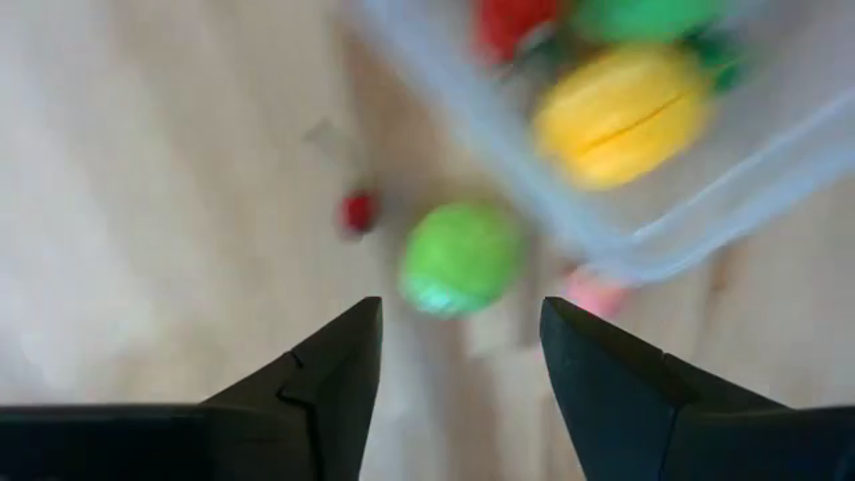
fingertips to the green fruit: 7.6cm
